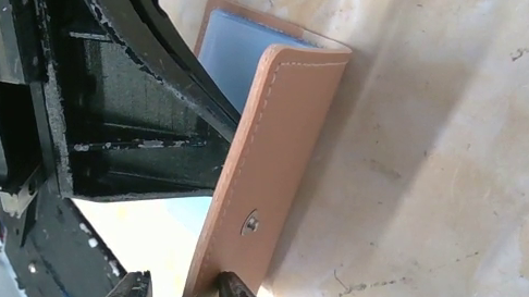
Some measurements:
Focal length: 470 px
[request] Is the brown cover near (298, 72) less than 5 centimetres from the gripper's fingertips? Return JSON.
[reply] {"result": false}
